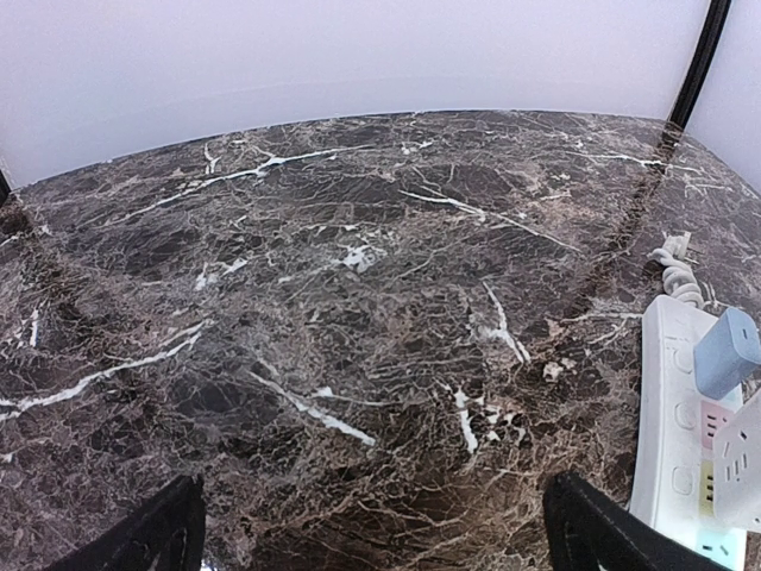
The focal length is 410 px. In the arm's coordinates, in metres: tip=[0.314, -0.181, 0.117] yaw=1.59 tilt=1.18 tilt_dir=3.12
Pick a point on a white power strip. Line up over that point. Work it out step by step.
White power strip: at (680, 421)
Where the gripper would land: (364, 550)
Error right in the picture ≈ 0.183 m
Error up in the picture ≈ 0.041 m
Picture right, in the arm's axes = (cos(yaw), sin(yaw)) = (cos(1.59), sin(1.59)) = (-0.019, 1.000)
Picture up, in the arm's axes = (-sin(yaw), cos(yaw)) = (-1.000, -0.019)
Move = error right × picture right + error up × picture up = 0.183 × (-0.019, 1.000) + 0.041 × (-1.000, -0.019) = (-0.044, 0.182) m
New position = tip + move = (0.314, -0.181) + (-0.044, 0.182) = (0.270, 0.001) m
Distance to move = √((-0.044)² + 0.182²) = 0.187 m
Lined up before moving (within 0.02 m)? 0.187 ≥ 0.02, so no
